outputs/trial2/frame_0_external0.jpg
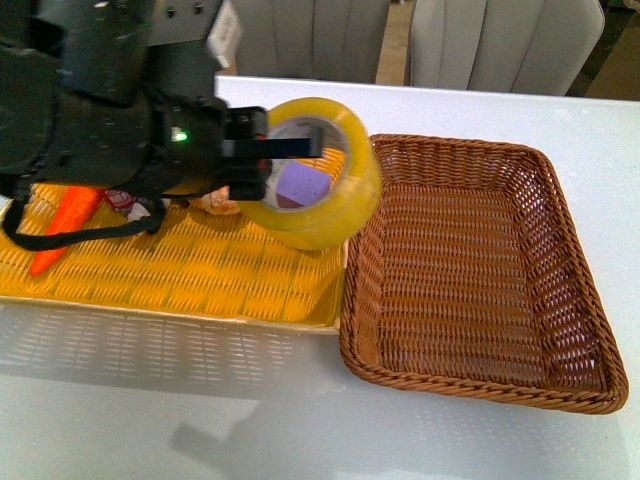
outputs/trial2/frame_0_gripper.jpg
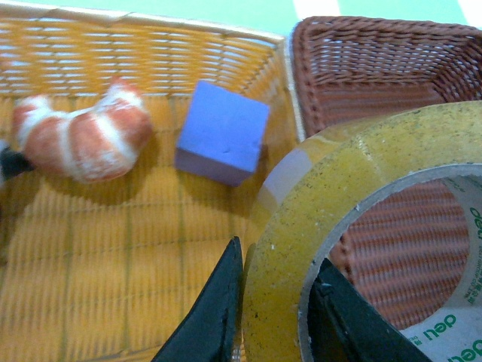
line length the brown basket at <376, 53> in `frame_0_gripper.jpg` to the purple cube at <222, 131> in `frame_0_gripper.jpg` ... 209 millimeters
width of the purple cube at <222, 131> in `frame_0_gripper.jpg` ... 60 millimeters
